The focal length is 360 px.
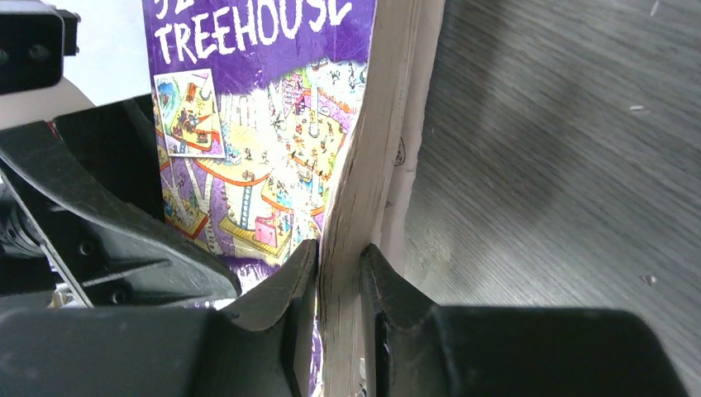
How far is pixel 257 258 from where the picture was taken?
6.65 inches

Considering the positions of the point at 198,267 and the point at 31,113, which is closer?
the point at 198,267

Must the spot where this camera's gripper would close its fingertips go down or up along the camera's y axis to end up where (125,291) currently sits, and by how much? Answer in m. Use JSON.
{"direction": "down", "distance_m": 0.028}

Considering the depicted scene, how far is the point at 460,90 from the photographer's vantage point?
143 millimetres

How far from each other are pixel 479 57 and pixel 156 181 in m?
0.186

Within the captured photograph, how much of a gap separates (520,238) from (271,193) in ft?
0.346

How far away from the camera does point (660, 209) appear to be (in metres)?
0.102

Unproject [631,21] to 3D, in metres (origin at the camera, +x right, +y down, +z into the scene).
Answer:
(0.075, -0.048, 0.093)

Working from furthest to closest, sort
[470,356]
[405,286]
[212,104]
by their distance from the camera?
[212,104] > [405,286] > [470,356]

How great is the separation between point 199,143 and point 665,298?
0.185m

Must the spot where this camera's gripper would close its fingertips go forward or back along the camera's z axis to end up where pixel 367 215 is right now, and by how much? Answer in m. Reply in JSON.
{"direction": "back", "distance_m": 0.024}

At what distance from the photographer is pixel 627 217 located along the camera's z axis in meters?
0.110

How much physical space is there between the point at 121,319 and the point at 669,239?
0.444 feet

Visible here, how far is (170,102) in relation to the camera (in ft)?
0.545

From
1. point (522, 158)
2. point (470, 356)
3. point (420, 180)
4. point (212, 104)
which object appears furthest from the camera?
point (420, 180)

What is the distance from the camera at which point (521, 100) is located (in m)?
0.125

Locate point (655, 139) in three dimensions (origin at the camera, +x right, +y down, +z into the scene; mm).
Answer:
(85, -18, 97)

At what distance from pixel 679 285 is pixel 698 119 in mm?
50

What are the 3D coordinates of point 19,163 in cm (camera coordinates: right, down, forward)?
(-13.9, -1.7, 15.0)

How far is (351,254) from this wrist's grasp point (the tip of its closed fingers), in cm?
2.2

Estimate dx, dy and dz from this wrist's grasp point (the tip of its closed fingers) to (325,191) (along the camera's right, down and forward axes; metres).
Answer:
(-0.005, -0.022, -0.015)

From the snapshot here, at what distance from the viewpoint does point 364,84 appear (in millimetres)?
108

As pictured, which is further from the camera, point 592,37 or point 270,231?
point 270,231

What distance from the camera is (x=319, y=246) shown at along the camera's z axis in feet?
0.413

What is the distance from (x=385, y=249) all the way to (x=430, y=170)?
0.049m

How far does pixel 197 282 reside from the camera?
16.8cm

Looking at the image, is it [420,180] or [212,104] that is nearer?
[212,104]
